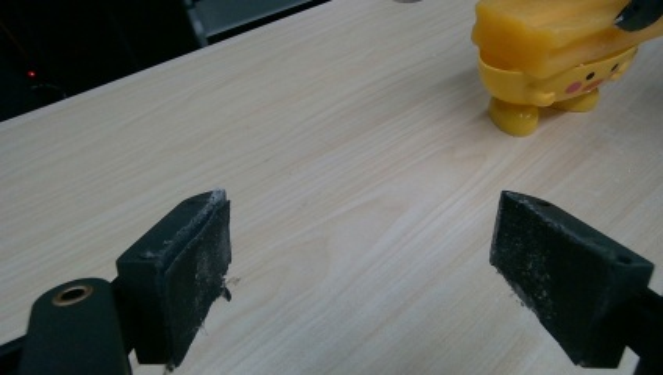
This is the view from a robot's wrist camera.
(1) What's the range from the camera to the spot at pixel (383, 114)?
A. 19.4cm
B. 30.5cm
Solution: B.
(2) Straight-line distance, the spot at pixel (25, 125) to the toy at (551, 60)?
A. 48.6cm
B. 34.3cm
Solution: A.
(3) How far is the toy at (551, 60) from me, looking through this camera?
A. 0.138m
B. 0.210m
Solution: B.
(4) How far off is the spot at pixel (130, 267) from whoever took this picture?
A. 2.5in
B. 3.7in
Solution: A.
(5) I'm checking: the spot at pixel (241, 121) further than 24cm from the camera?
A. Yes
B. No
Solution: A.
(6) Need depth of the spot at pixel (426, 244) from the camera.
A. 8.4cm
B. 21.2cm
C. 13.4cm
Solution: B.
